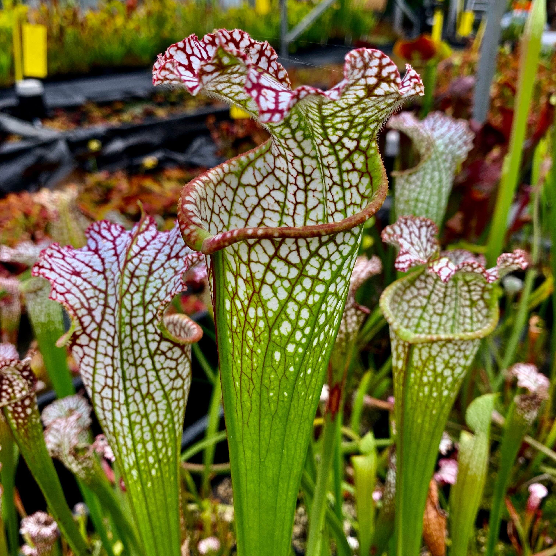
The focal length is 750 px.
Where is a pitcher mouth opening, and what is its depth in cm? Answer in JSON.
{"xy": [259, 233], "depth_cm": 25.1}
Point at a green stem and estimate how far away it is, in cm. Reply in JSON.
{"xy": [526, 288], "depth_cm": 51.7}
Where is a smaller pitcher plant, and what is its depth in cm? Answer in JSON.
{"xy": [431, 165], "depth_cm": 41.3}
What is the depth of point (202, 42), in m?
0.252
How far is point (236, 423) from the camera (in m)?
0.274
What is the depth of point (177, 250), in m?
0.298
